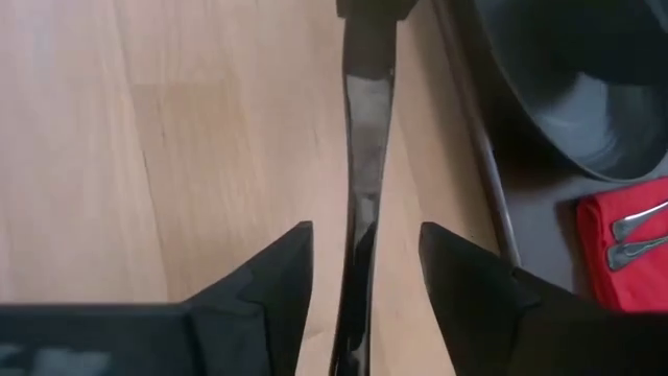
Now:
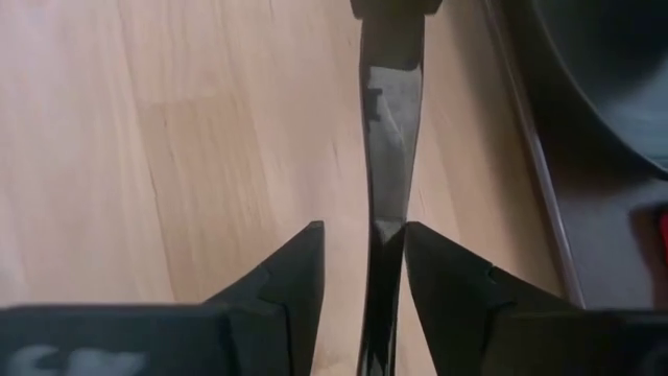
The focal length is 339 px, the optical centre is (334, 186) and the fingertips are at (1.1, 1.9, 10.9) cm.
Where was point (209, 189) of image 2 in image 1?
[201, 178]
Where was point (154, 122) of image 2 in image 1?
[149, 111]
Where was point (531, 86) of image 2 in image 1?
[481, 95]
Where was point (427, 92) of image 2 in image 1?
[396, 93]
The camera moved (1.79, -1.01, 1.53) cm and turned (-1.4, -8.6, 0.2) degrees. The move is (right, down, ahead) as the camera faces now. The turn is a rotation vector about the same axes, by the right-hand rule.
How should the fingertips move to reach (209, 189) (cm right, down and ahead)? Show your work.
Same point in image 1: (201, 178)
Lens distortion: small
Corrected for the turn = (201, 178) rotated by (1.4, 8.6, -0.2) degrees = (257, 171)
Shift in x = 257 - 209 = 48 px
Pixels from centre = 257 - 334 = -77 px
Depth = (focal length * move right - pixels from centre * move ahead) / shift = (339 * 1.79 - (-77) * 1.53) / 48 = (606.81 - (-117.81)) / 48 = 724.62 / 48 = 15.1 cm
Right of the camera = (x - centre x) * depth / focal length = (209 - 334) * 15.1 / 339 = -5.6 cm
Down from the camera = (y - centre y) * depth / focal length = (189 - 186) * 15.1 / 339 = 0.1 cm
Offset = (right, down, depth) - fingertips = (-5.6, 0.1, 15.1) - (1.1, 1.9, 10.9) = (-6.7, -1.8, 4.2) cm
If I closed now, would that point be between the fingertips? no
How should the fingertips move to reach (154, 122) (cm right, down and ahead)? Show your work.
Same point in image 1: (149, 111)
Lens distortion: small
Corrected for the turn = (149, 111) rotated by (1.4, 8.6, -0.2) degrees = (209, 108)
Shift in x = 209 - 154 = 55 px
Pixels from centre = 209 - 334 = -125 px
Depth = (focal length * move right - pixels from centre * move ahead) / shift = (339 * 1.79 - (-125) * 1.53) / 55 = (606.81 - (-191.25)) / 55 = 798.06 / 55 = 14.5 cm
Right of the camera = (x - centre x) * depth / focal length = (154 - 334) * 14.5 / 339 = -7.7 cm
Down from the camera = (y - centre y) * depth / focal length = (122 - 186) * 14.5 / 339 = -2.7 cm
Offset = (right, down, depth) - fingertips = (-7.7, -2.7, 14.5) - (1.1, 1.9, 10.9) = (-8.8, -4.6, 3.6) cm
If I closed now, would that point be between the fingertips? no
